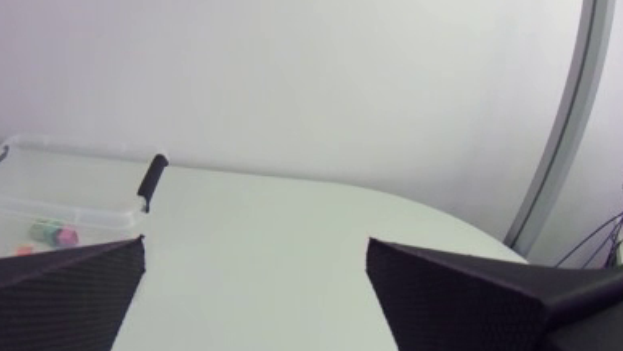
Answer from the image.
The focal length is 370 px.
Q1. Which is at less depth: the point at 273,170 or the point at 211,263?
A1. The point at 211,263 is closer.

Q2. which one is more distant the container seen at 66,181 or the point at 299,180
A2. Probably the point at 299,180.

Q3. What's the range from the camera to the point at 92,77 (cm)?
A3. About 68.6 centimeters.

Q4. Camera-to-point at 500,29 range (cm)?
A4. It's roughly 71.6 centimeters from the lens.

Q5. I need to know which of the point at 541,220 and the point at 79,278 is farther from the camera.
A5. The farther one is the point at 541,220.

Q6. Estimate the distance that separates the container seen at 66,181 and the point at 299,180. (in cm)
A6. That's roughly 50.5 centimeters.

